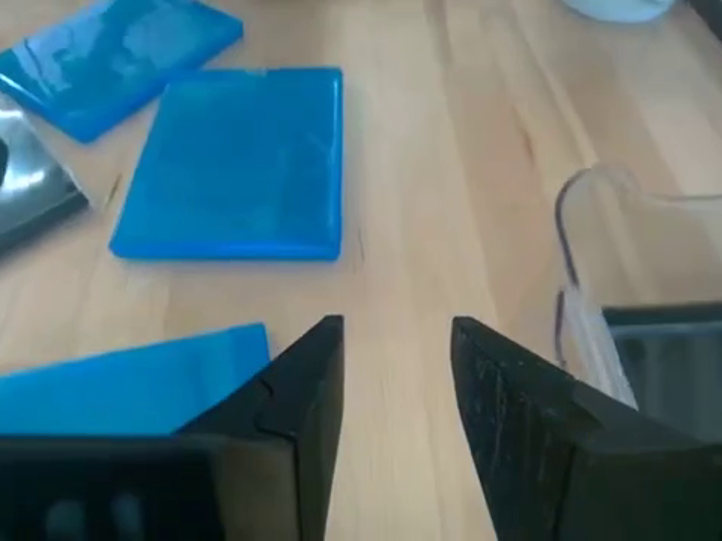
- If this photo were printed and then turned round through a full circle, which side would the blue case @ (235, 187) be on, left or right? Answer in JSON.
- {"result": "left"}
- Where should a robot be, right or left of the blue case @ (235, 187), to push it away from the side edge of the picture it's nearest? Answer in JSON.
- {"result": "left"}
